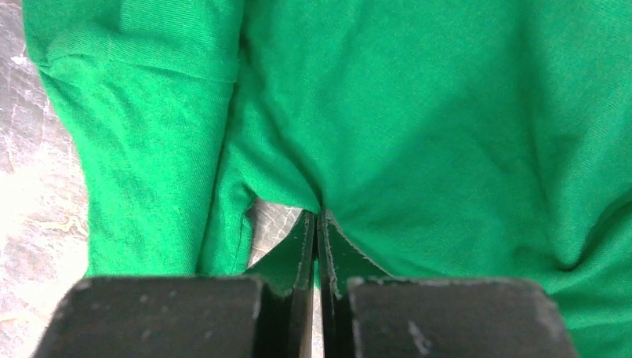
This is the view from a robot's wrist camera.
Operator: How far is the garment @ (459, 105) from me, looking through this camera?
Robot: 13.9 centimeters
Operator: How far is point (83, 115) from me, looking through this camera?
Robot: 14.7 centimeters
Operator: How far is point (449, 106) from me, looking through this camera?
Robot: 14.0 centimeters
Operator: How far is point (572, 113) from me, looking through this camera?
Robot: 12.4 centimeters
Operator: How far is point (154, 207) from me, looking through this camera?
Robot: 14.2 centimeters
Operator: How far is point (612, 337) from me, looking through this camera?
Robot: 14.5 centimeters
